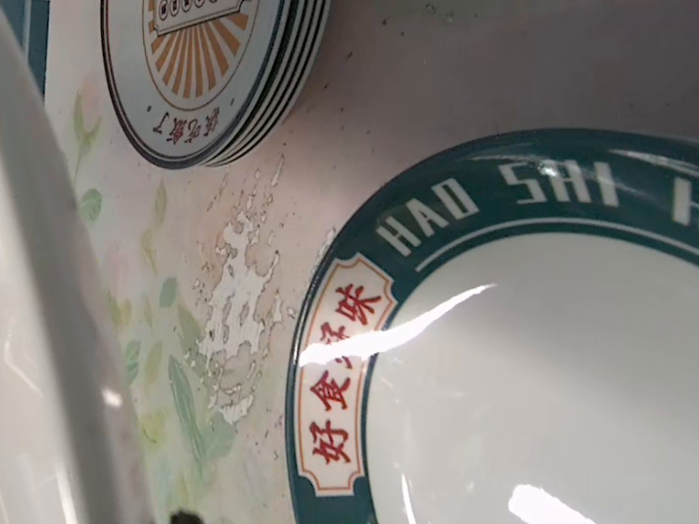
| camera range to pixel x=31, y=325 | 2.3 in |
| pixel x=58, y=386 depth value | 2.3 in |
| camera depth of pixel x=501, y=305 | 8.6 in |
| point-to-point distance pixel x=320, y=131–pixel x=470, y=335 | 4.7 in |
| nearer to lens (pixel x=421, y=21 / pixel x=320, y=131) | pixel x=421, y=21 |
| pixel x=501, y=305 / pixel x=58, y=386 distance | 6.8 in |
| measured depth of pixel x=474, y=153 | 7.8 in |
